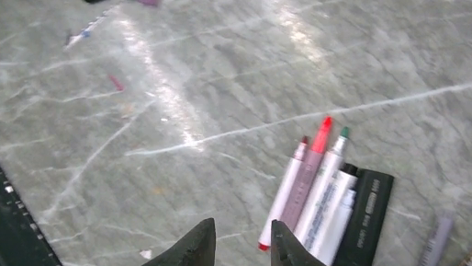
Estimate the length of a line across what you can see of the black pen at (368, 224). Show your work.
True size ~ 2.3 cm
Edge pixels: (349, 219), (381, 228)
Size in the image = sqrt((381 - 349)**2 + (228 - 219)**2) = 33 px
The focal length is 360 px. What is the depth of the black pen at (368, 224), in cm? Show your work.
Depth = focal length * true size / size in the image = 360 * 2.3 / 33 = 25.1 cm
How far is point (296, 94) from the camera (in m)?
0.258
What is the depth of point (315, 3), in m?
0.249
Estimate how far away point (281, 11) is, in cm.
25.3
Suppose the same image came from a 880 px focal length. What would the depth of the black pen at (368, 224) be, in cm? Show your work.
Depth = focal length * true size / size in the image = 880 * 2.3 / 33 = 61.3 cm
